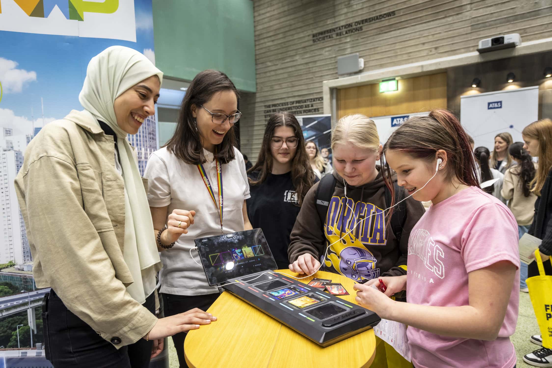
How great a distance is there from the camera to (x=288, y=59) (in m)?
7.45

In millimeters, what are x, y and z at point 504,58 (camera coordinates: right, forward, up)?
(3371, 4957, 1855)

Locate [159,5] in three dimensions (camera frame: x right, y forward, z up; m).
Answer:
(-2.04, 5.89, 3.13)

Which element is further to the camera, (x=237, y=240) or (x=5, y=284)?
(x=5, y=284)

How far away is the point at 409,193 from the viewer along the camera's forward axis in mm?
1189

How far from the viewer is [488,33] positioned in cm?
511

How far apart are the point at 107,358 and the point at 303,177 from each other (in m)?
1.68

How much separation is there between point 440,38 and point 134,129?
5.78 m

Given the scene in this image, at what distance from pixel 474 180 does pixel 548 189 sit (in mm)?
2201

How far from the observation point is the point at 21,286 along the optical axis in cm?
248

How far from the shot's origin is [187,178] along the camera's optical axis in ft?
5.17

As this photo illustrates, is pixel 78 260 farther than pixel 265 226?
No

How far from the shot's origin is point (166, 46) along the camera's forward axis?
602 centimetres

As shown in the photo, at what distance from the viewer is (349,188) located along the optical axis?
1.66 meters

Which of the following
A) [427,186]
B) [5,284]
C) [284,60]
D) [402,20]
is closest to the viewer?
[427,186]

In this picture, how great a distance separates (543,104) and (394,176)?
4.65 m

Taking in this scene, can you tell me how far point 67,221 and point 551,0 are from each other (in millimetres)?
6273

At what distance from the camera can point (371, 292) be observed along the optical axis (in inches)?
39.4

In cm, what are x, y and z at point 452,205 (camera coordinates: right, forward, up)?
(54, 102, -7)

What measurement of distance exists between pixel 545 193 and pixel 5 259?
4124 millimetres

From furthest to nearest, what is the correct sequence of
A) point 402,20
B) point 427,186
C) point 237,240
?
point 402,20, point 237,240, point 427,186

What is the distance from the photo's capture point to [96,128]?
1.11 m

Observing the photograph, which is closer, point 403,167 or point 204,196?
point 403,167
